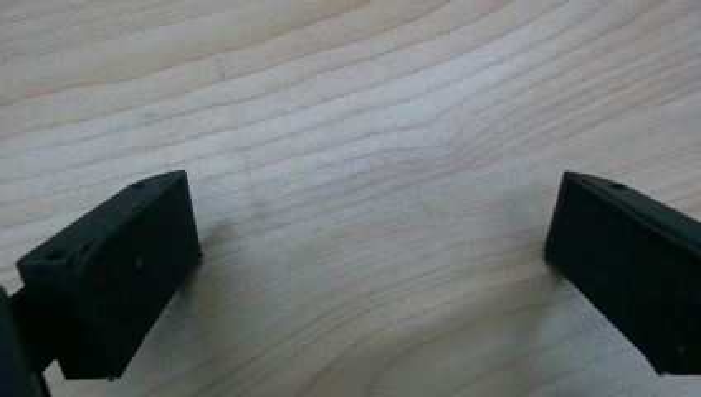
**Question:** Say the depth of the surface at <197, 291>. Answer in a sentence.
**Answer:** I'd estimate 92 mm.

**Question:** Is it more than 94 mm from the camera to the surface at <614, 96>? Write 1 for yes and 0 for no.
**Answer:** 1

**Question:** Between the surface at <197, 291> and the surface at <465, 148>, how far is it? Tell me briefly.
**Answer:** Close to 86 mm.

**Question:** What is the depth value of the surface at <465, 148>? Answer in a sentence.
**Answer:** The camera is 110 mm from the surface at <465, 148>.

